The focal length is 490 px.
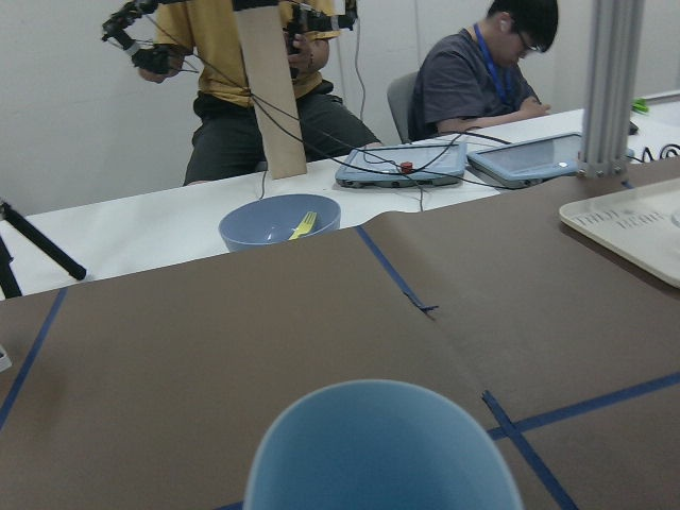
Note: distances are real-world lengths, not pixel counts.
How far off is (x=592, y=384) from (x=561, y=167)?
0.732 metres

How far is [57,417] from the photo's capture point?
1.408 ft

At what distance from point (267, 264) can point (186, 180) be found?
35.06 inches

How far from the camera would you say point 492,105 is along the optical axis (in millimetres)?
1589

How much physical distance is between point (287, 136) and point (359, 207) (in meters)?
0.324

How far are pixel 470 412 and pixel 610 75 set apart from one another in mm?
553

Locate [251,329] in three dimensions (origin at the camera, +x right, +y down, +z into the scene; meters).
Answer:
(-0.093, 0.075, 0.513)

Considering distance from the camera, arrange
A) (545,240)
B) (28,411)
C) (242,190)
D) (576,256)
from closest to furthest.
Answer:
(28,411) → (576,256) → (545,240) → (242,190)

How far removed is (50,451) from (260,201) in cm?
54.2

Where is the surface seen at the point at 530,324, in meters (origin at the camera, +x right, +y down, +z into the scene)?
(0.181, 0.064, 0.470)

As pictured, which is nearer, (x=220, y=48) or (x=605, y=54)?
(x=605, y=54)

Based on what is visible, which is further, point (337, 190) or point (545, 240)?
point (337, 190)

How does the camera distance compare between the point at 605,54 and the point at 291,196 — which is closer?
the point at 605,54

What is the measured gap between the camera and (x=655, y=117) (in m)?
1.346

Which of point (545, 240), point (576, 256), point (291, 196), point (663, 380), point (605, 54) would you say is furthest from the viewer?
point (291, 196)

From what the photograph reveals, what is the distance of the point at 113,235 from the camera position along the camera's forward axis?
105.3 centimetres

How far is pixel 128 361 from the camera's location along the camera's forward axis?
48.9cm

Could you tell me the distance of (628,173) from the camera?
0.751 meters

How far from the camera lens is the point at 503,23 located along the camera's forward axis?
154.0cm

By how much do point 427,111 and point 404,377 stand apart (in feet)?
4.245

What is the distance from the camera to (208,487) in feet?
1.147

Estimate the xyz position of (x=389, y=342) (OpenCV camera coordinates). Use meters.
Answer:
(0.046, 0.081, 0.470)

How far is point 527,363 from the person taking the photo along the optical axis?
16.63 inches
